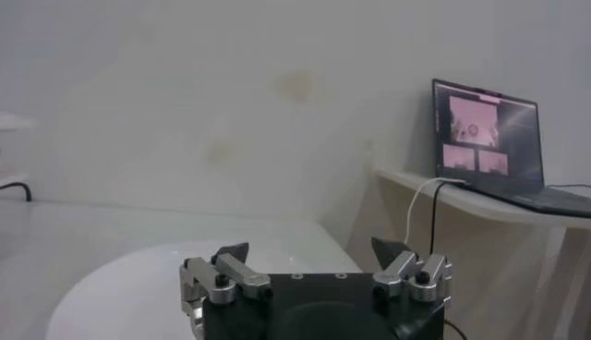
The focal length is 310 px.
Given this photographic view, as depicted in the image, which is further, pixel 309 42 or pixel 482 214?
pixel 309 42

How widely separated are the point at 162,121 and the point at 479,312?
1.061m

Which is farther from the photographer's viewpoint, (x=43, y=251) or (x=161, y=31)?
(x=161, y=31)

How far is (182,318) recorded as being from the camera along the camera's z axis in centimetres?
33.9

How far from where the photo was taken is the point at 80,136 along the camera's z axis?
0.610m

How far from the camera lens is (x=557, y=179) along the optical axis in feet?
3.165

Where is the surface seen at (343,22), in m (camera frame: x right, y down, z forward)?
(0.105, -0.355, 0.703)

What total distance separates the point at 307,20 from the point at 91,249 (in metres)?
0.613

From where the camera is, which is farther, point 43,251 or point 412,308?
point 43,251

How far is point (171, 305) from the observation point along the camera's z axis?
357 mm

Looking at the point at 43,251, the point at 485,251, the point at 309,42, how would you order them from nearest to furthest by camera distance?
the point at 43,251 < the point at 309,42 < the point at 485,251

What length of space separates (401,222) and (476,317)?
1.408ft

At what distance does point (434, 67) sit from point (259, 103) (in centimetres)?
46.9

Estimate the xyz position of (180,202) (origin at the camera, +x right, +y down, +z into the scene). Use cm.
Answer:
(-26.4, 6.1, 68.2)

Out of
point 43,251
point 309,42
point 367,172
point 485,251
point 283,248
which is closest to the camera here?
point 43,251

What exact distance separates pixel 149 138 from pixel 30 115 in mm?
217

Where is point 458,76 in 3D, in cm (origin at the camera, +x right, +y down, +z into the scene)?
(43.3, -26.8, 81.4)

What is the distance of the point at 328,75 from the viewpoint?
2.355 ft

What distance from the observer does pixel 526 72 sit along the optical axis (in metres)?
0.869

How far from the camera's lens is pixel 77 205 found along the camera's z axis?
618 millimetres

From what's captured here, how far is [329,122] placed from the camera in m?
0.740

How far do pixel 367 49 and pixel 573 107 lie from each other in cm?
72.4

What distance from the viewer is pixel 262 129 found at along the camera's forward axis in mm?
701
